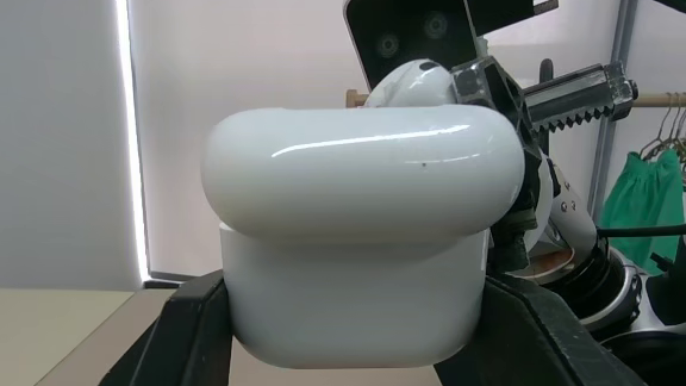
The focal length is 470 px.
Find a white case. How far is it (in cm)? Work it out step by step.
Location: (360, 241)
Edges: (221, 240), (487, 235)
Apparent span = √((487 − 221)² + (240 − 235)²) = 266 px
Real span ≈ 4.9 cm
Depth = focal length × real span / apparent span = 470 × 4.9 / 266 = 8.7 cm
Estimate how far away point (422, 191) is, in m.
0.071
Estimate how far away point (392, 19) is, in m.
0.149
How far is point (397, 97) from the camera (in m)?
0.113
